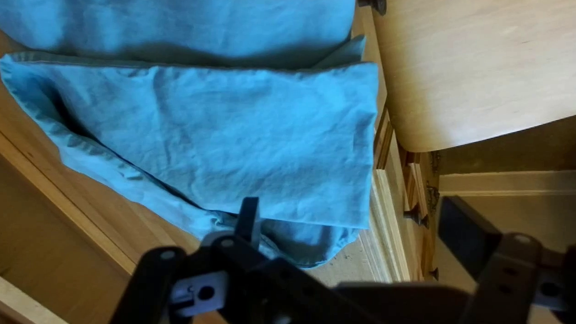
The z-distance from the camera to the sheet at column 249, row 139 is 267 millimeters.
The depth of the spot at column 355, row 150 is 264 millimeters.
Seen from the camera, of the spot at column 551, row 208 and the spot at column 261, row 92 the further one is the spot at column 551, row 208.
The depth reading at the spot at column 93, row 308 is 562 millimeters.
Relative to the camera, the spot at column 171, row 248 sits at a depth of 110 millimeters.
